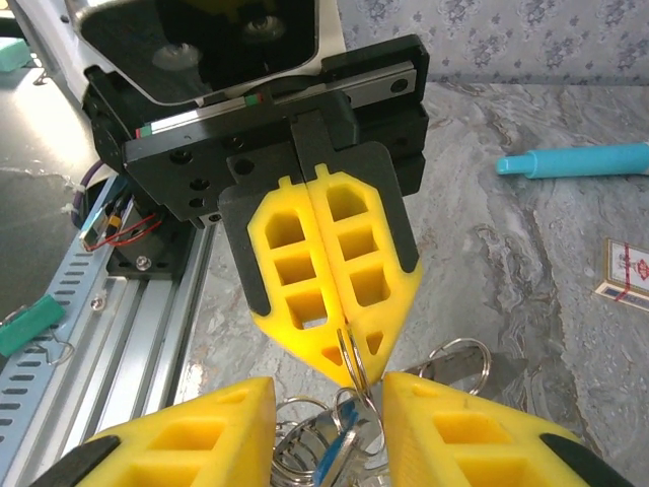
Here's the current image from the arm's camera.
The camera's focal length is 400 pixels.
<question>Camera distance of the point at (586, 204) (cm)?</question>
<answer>43 centimeters</answer>
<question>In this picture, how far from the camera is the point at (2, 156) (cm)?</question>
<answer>47 centimeters</answer>
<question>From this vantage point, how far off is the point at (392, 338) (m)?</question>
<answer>0.11 meters</answer>
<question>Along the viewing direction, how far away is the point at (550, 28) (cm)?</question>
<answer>59 centimeters</answer>
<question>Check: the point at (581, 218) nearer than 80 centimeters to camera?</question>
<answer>yes</answer>
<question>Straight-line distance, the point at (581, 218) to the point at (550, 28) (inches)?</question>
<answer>14 inches</answer>
